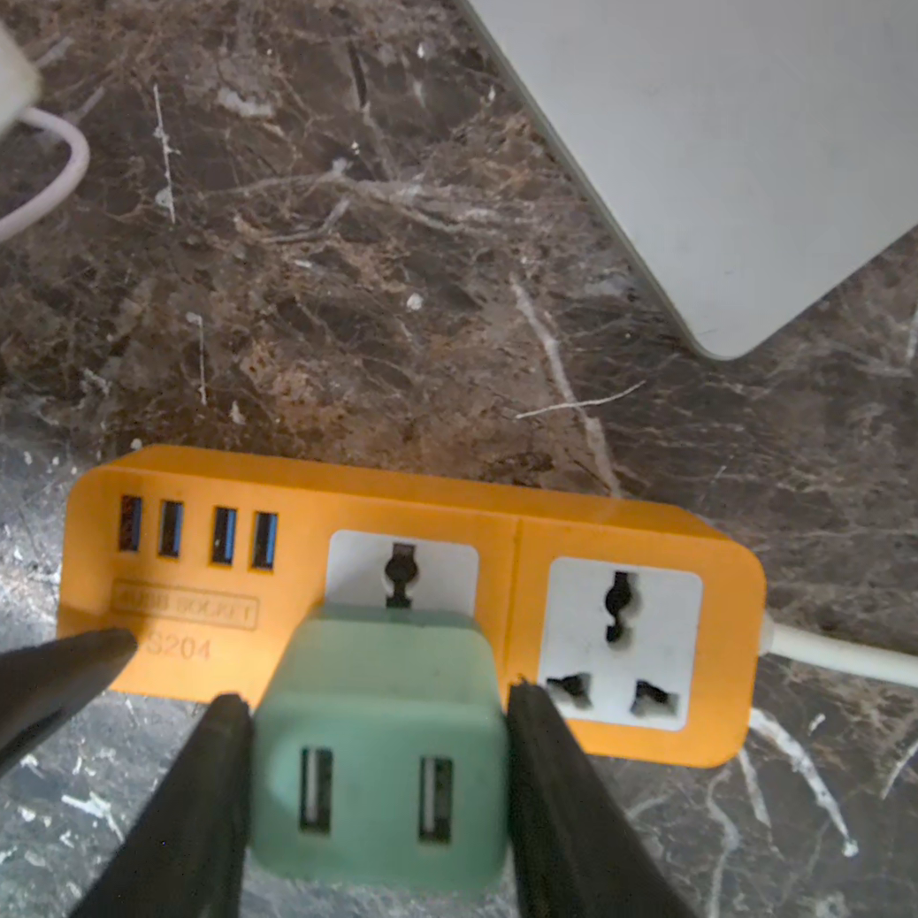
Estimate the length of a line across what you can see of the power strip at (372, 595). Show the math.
True size ~ 15.8 cm
Edges: (63, 555), (759, 646)
Size in the image = sqrt((759 - 63)**2 + (646 - 555)**2) = 702 px
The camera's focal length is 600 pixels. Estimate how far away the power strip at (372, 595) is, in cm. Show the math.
Depth = focal length * true size / size in the image = 600 * 15.8 / 702 = 13.5 cm
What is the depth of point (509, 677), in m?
0.134
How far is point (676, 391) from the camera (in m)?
0.161
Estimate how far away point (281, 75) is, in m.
0.162
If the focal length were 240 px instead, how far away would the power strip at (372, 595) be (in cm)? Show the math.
Depth = focal length * true size / size in the image = 240 * 15.8 / 702 = 5.4 cm
